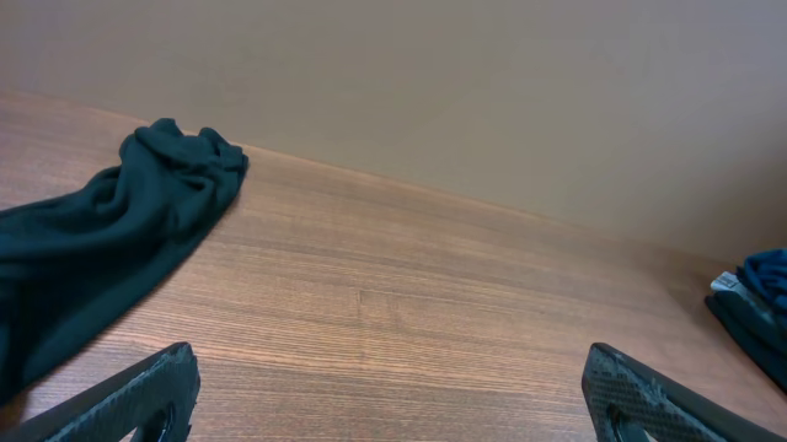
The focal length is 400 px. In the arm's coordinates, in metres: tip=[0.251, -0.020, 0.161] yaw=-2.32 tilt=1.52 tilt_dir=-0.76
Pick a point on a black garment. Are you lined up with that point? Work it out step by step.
Black garment: pixel (94, 243)
Where the gripper would land if lowered straight down: below the image
Offset right in the image: about -0.176 m
Offset up in the image: about 0.164 m
Image right, in the arm's axes = (cos(yaw), sin(yaw)) = (cos(-2.32), sin(-2.32)) = (-0.681, -0.732)
Image up, in the arm's axes = (-sin(yaw), cos(yaw)) = (0.732, -0.681)
Move = offset right * image right + offset up * image up = -0.176 * (-0.681, -0.732) + 0.164 * (0.732, -0.681) = (0.240, 0.017) m
Target = tip + move = (0.251, -0.020) + (0.240, 0.017) = (0.491, -0.003) m
Distance to move = sqrt(0.240^2 + 0.017^2) = 0.241 m
Lined up (within 0.02 m)? 0.241 >= 0.02, so no
